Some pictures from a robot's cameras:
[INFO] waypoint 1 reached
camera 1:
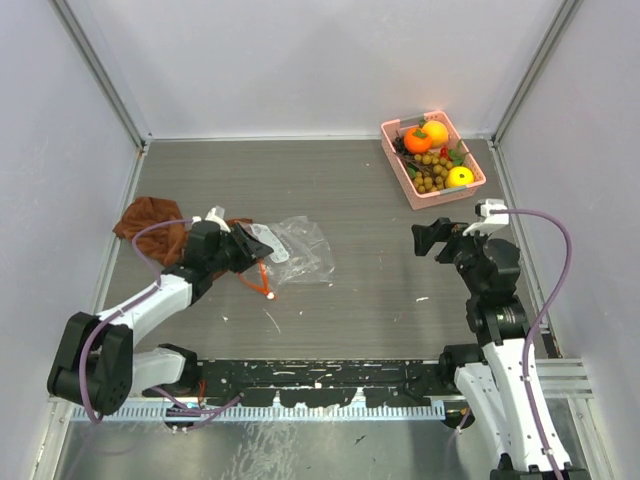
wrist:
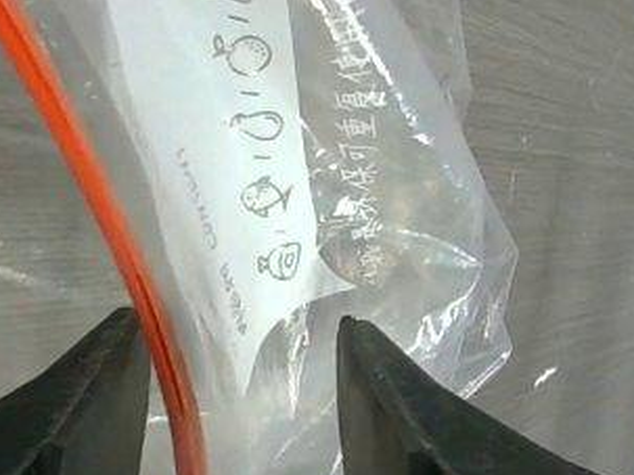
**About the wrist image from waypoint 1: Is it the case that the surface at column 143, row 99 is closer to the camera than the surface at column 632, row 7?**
Yep.

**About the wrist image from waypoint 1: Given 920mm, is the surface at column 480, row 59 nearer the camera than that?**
Yep.

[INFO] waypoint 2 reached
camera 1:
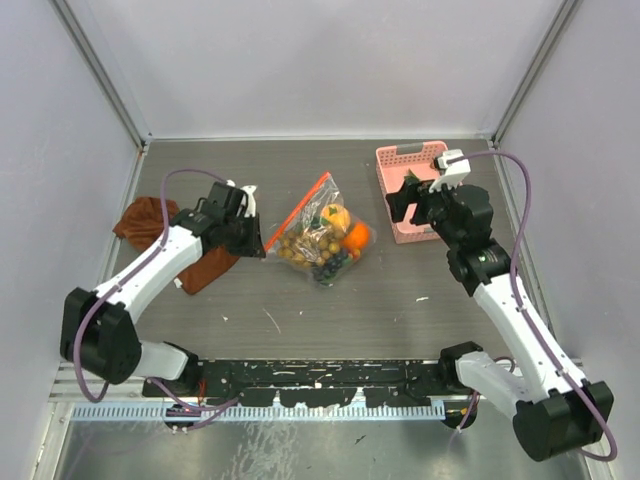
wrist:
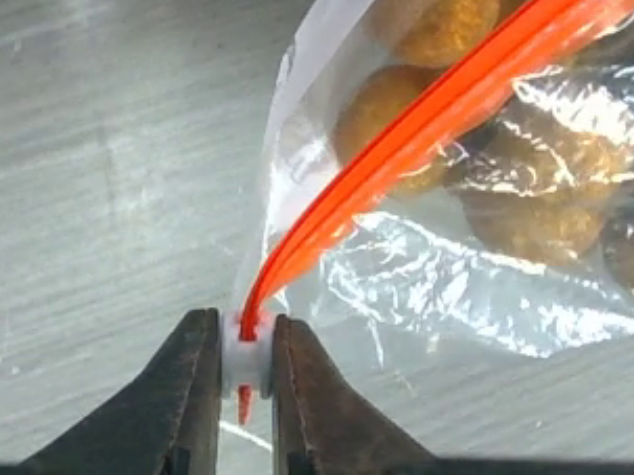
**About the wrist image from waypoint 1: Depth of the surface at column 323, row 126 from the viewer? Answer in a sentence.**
The surface at column 323, row 126 appears at a camera distance of 171mm.

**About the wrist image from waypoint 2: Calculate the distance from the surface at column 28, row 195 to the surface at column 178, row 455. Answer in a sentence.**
The segment joining the surface at column 28, row 195 and the surface at column 178, row 455 has a length of 168mm.

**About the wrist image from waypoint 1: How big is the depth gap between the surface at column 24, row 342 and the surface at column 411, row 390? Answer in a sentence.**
Seen from the camera, the surface at column 24, row 342 lies further off than the surface at column 411, row 390 by about 104mm.

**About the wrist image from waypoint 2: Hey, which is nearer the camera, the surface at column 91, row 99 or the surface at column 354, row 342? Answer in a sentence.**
Of the surface at column 91, row 99 and the surface at column 354, row 342, the lower depth value goes to the surface at column 91, row 99.

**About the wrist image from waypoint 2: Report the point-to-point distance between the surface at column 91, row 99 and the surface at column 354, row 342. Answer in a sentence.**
The actual distance between the surface at column 91, row 99 and the surface at column 354, row 342 is close to 129mm.

